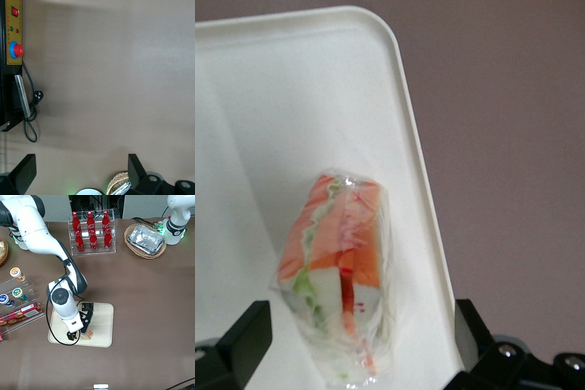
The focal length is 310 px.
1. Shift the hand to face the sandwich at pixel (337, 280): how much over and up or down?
Move the gripper 0.9 centimetres to the left and 2.2 centimetres up.
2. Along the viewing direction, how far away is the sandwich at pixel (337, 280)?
About 12.6 centimetres.
